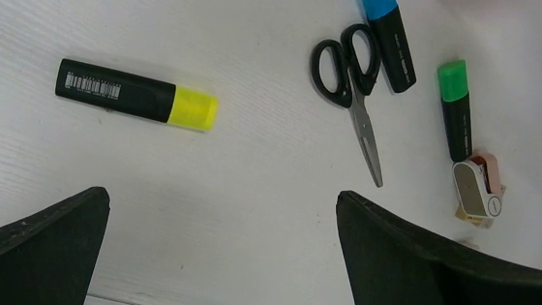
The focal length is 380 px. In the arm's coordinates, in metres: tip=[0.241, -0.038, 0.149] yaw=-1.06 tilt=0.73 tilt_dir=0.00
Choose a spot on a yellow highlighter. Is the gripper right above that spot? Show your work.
Yellow highlighter: pixel (146, 98)
Going straight down, the gripper lands at: (150, 130)
Offset right in the picture ≈ -0.005 m
Offset up in the picture ≈ 0.024 m
Picture right, in the arm's axes = (cos(yaw), sin(yaw)) = (cos(-1.06), sin(-1.06)) = (0.489, -0.872)
Picture up, in the arm's axes = (-sin(yaw), cos(yaw)) = (0.872, 0.489)
Move = offset right · picture right + offset up · picture up = -0.005 · (0.489, -0.872) + 0.024 · (0.872, 0.489) = (0.018, 0.016) m
New position = tip + move = (0.241, -0.038) + (0.018, 0.016) = (0.259, -0.022) m
Distance to move = √(0.018² + 0.016²) = 0.024 m
Lined up (within 0.02 m)? 0.024 ≥ 0.02, so no
